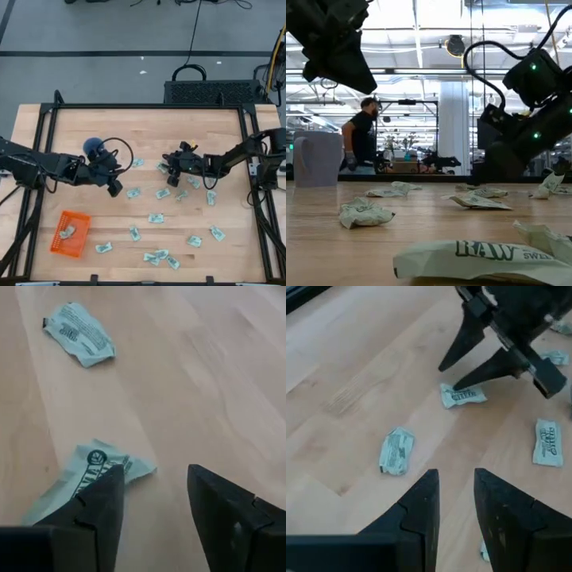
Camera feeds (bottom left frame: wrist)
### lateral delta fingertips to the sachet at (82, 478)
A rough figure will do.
Left by 3 cm

